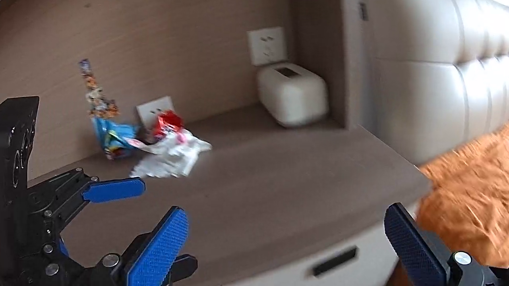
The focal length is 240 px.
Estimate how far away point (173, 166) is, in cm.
41.6
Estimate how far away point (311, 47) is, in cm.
49.8
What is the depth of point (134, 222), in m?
0.305
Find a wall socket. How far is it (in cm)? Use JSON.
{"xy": [268, 48], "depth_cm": 55.5}
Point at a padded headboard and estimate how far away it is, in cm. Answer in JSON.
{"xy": [455, 62], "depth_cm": 57.8}
